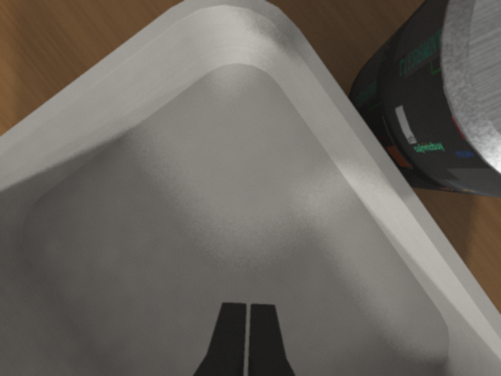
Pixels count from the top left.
As viewed from the wrist camera, by how much is the can at (439, 96) above or below the gripper's line? No need to be exact. Answer in a sentence.
Shift 2 inches up to line up.
What is the separation between the fingertips and the spot at (224, 36)? No need to be exact. Answer in a sentence.
The gap is 4 inches.
How far does the bin at (221, 213) sit from the gripper fingertips? No need to be exact. Tell me briefly.
About 4 inches.
Please say distance from gripper finger tip until the spot at (206, 75). No need to be exact. Tell me briefly.
5 inches.
What side-to-side motion aligns the claw with the can at (439, 96)? No need to be exact. Reply in plain English.
2 inches to the right to line up with the can at (439, 96).
Is the spot at (402, 229) inside 1 inch of the manipulator's finger tips?
No.
